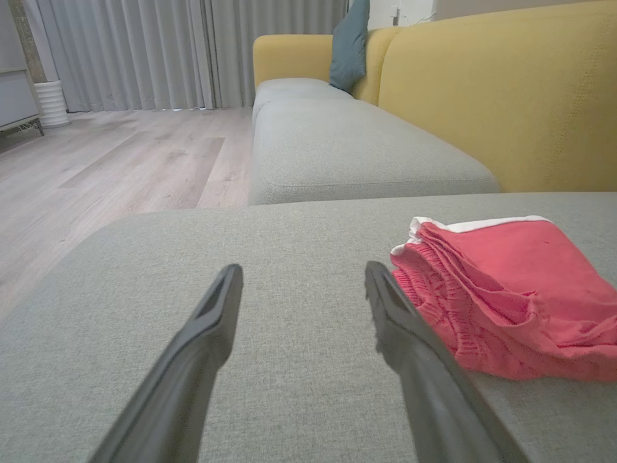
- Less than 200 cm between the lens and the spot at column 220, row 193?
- Yes
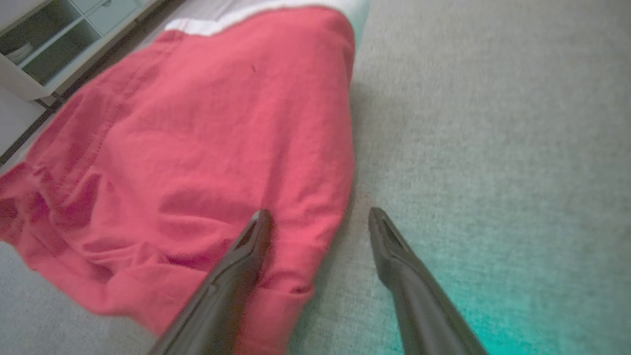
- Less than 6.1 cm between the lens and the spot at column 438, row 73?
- No
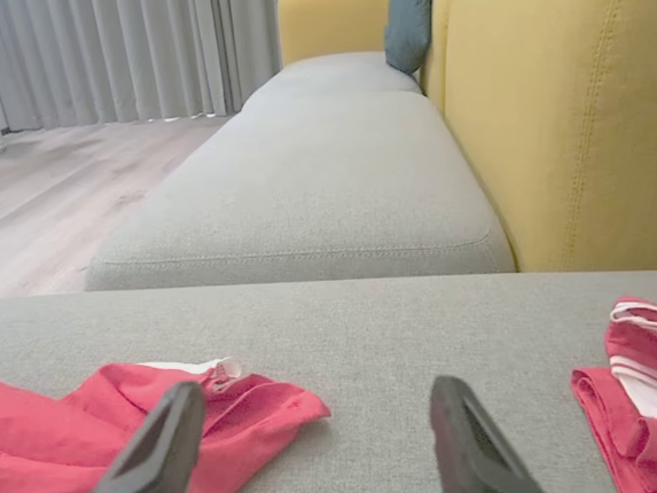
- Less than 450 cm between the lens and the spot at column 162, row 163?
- Yes
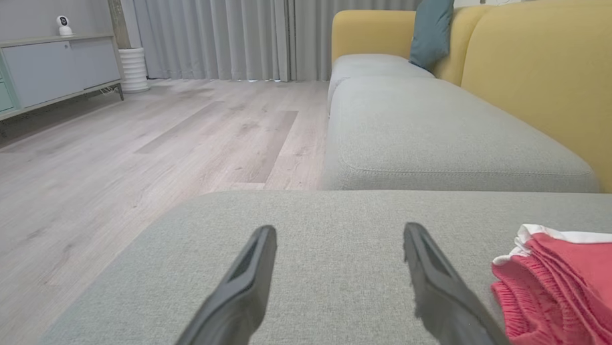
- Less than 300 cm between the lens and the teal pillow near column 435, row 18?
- Yes
